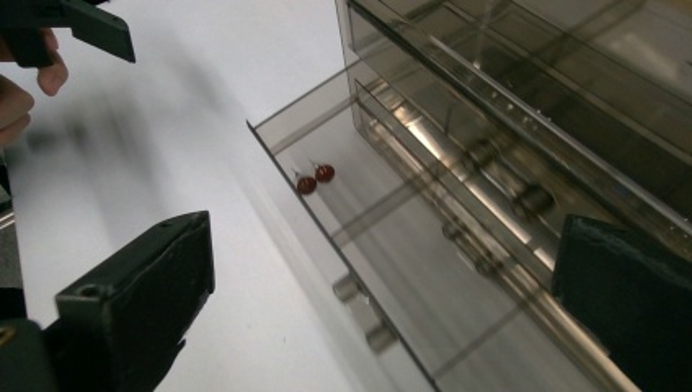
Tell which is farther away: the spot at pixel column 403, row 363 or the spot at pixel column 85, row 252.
spot at pixel column 85, row 252

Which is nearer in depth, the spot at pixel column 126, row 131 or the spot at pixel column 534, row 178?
spot at pixel column 534, row 178

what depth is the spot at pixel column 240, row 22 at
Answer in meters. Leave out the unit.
0.345

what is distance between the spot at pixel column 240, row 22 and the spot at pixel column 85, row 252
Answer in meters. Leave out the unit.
0.245

